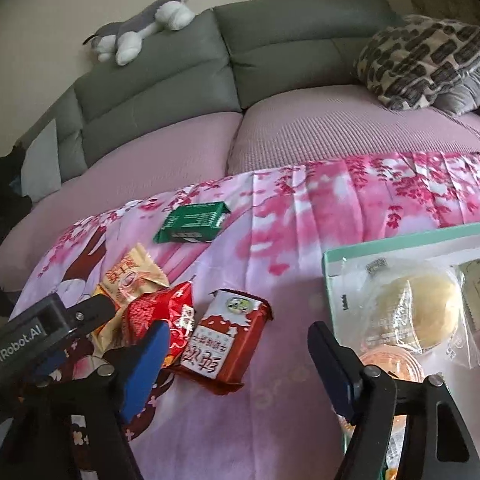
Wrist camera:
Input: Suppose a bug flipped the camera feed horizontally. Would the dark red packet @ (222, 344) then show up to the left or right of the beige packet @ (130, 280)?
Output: left
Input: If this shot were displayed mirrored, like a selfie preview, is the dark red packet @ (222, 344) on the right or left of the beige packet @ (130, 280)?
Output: left
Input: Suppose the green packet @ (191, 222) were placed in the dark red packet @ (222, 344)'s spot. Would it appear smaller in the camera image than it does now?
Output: no
